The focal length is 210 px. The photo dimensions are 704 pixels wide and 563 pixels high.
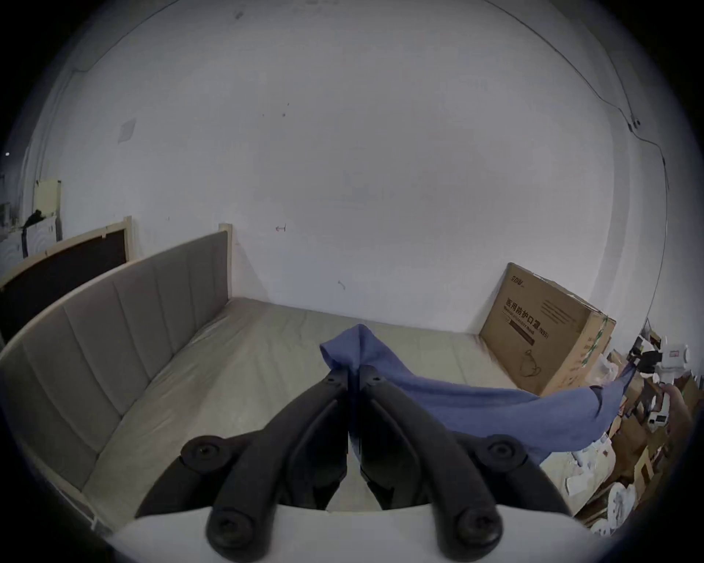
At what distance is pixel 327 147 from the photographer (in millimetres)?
786

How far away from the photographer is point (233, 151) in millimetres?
762

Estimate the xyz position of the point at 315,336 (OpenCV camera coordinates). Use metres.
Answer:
(-0.155, 0.231, 0.859)

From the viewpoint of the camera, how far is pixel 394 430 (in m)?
0.060

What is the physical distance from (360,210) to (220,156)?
0.753 metres

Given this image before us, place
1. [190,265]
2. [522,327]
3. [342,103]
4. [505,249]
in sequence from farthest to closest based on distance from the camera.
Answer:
[505,249], [522,327], [342,103], [190,265]

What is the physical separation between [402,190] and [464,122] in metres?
0.508

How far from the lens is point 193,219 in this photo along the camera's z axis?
2.844 ft

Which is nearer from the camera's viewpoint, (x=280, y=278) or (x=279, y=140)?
(x=279, y=140)

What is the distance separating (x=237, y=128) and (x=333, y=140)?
48.7 centimetres

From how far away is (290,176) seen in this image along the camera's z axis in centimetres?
82.9

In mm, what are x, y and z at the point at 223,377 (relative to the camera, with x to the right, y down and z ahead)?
(-410, 302, 537)

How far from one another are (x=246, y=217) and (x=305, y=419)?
40.34 inches

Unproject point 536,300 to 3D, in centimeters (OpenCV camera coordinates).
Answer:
(90.7, 9.0, 76.2)

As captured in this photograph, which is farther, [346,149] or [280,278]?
[280,278]

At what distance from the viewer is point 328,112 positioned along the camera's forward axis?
721 mm

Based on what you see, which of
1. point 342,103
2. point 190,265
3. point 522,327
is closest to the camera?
point 190,265

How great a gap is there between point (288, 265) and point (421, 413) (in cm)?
98.5

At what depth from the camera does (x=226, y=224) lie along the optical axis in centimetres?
87.5

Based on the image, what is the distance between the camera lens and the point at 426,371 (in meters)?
0.770

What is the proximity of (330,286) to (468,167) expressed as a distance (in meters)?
0.917

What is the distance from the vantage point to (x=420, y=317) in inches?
43.38

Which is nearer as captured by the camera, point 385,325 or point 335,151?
point 335,151
